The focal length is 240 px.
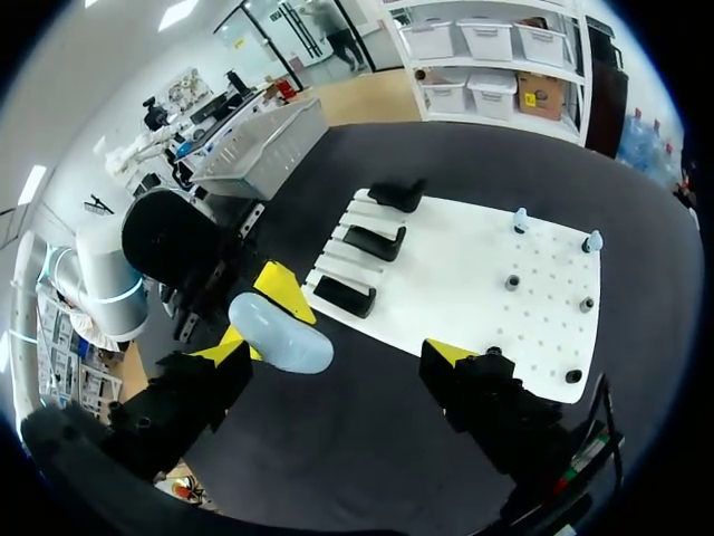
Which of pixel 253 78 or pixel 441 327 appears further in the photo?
pixel 253 78

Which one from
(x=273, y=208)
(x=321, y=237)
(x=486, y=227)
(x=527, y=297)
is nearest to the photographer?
(x=527, y=297)

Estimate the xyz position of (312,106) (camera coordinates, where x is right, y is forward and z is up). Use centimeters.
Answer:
(-5.8, 38.8, 30.0)

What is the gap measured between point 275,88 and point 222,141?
380.4 cm

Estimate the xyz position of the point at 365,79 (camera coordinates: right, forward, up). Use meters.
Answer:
(0.307, 2.530, 2.472)

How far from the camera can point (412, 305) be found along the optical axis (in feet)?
0.636

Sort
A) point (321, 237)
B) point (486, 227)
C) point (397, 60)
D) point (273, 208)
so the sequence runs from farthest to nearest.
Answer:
point (397, 60), point (273, 208), point (321, 237), point (486, 227)

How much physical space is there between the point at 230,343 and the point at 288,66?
451.6cm

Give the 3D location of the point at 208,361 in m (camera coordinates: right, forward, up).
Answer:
(-0.050, 0.071, -0.037)

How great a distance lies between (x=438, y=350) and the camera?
0.089 m

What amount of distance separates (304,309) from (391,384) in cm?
10.0

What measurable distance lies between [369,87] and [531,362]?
3.084 m

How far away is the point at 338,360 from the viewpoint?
202 mm

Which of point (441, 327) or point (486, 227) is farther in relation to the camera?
point (486, 227)

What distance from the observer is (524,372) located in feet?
0.403

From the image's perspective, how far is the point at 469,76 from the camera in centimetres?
101.0

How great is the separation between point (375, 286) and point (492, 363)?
15.6 cm

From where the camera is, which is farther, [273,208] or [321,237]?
[273,208]

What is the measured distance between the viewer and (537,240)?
162 mm

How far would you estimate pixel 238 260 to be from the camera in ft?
0.549

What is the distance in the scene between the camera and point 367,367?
188mm

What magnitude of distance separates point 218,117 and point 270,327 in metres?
2.111

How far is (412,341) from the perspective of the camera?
0.588 ft
